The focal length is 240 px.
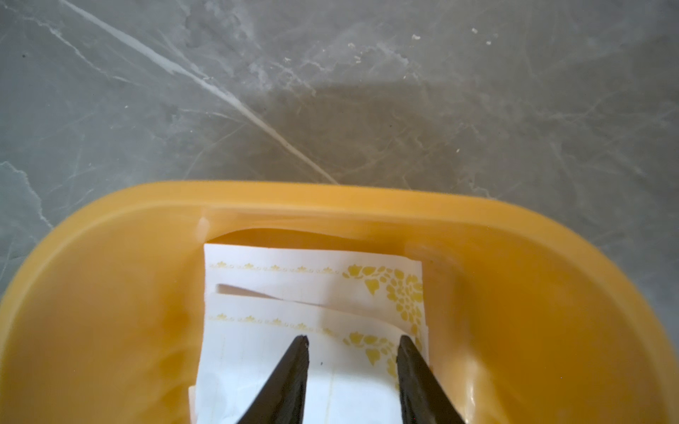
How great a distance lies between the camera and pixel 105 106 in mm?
135

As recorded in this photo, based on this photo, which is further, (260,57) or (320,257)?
(260,57)

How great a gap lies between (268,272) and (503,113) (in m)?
0.139

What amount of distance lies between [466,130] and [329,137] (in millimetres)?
71

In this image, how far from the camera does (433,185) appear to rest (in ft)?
0.405

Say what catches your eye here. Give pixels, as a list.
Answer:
- mustard-yellow storage box (331,198)

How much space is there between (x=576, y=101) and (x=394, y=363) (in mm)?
151

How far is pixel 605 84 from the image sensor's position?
4.77 inches

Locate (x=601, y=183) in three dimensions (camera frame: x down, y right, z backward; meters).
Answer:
(-0.014, 0.126, -0.118)

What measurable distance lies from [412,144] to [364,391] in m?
0.111

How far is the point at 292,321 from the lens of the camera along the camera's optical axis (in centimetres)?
10.8

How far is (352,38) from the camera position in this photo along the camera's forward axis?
0.129 m

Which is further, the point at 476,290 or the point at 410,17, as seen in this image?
the point at 410,17

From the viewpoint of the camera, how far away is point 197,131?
0.131 m

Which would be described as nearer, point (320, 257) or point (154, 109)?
point (320, 257)

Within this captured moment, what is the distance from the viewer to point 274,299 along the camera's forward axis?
0.363ft

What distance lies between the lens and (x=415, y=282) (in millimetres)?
108

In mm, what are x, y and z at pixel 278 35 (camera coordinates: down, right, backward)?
(-91, -38, -131)
